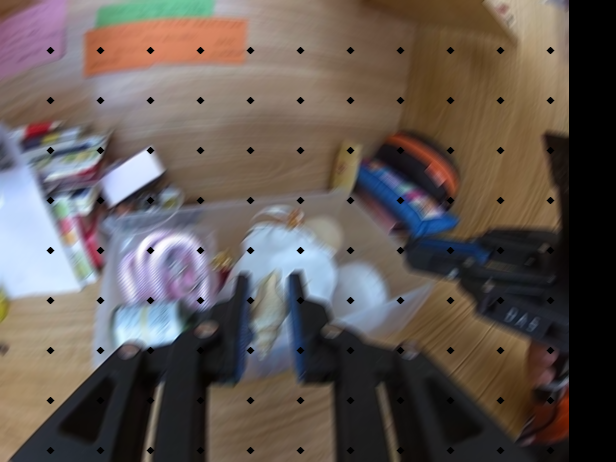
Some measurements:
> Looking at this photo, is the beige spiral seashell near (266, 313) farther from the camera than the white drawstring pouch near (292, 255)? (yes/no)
no
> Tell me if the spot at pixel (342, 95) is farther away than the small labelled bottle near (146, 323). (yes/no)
yes
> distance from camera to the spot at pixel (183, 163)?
roughly 0.320 metres
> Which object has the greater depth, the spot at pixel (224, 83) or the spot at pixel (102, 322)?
the spot at pixel (224, 83)
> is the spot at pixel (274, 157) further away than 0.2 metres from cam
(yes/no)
yes
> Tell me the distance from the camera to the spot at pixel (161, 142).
roughly 0.290 metres
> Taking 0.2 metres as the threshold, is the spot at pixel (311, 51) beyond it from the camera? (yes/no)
yes
